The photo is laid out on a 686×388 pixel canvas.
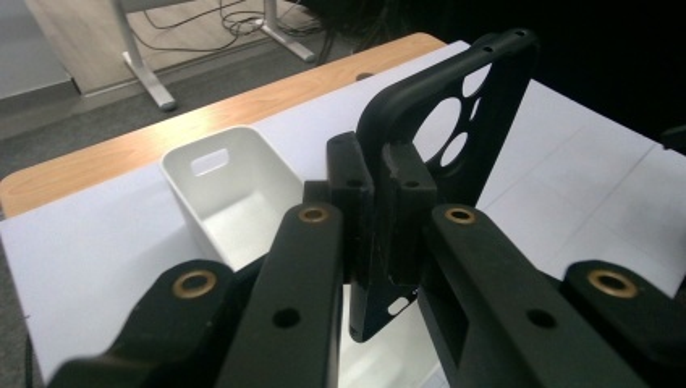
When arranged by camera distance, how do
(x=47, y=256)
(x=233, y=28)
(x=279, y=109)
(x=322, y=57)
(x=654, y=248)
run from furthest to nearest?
(x=233, y=28), (x=322, y=57), (x=279, y=109), (x=654, y=248), (x=47, y=256)

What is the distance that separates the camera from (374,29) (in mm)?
1651

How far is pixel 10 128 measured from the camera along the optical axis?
1336mm

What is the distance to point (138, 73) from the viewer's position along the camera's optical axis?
1.605 meters

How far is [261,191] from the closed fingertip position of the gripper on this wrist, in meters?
0.314

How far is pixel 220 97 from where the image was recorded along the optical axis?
5.285 feet

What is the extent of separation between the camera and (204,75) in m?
1.724

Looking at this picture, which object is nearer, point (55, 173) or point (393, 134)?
point (393, 134)

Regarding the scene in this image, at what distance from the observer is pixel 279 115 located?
20.42 inches

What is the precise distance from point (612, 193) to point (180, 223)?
55.9 cm

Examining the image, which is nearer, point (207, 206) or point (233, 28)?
point (207, 206)

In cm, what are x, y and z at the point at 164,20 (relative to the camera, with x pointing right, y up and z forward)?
(-104.1, 101.5, 203.0)

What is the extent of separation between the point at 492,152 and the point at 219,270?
0.148m

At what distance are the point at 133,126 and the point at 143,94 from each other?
22.8cm

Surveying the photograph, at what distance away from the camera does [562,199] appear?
0.464m

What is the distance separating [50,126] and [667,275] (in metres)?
1.839

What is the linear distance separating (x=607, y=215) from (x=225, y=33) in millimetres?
2094

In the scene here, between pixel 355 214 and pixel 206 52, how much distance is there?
2055 millimetres

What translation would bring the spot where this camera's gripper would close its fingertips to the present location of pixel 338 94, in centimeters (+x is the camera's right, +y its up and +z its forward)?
(-1.1, 15.7, 46.3)

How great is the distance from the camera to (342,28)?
2077 mm

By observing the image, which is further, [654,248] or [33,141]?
[33,141]

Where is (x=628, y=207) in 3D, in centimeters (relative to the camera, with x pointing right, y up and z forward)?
(38.3, -1.8, 46.6)

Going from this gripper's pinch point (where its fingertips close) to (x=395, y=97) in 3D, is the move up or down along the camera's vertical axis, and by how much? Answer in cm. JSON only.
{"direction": "up", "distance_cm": 2.5}

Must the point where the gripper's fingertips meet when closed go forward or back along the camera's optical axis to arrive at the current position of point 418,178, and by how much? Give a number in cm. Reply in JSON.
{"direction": "back", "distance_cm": 1.9}

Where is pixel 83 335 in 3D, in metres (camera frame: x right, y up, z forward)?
(-0.220, -0.120, 0.295)

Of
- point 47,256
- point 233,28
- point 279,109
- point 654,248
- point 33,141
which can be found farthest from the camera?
point 233,28

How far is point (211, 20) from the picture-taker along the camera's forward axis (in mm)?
2099
